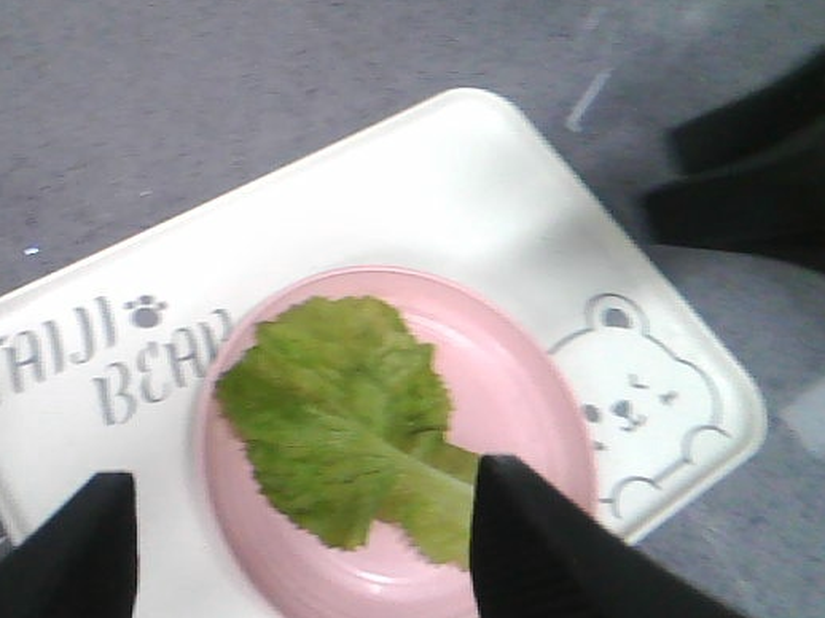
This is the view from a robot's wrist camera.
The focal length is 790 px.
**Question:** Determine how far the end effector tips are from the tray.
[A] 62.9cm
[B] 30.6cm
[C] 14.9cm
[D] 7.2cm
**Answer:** B

